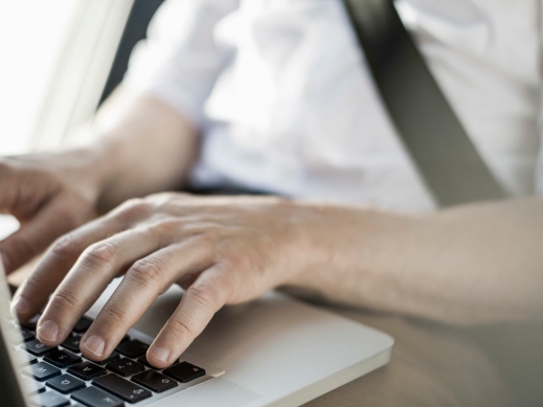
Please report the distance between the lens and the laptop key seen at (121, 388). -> 42.8 cm
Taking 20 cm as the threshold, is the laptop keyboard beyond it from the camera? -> yes
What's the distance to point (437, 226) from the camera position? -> 58.4 cm
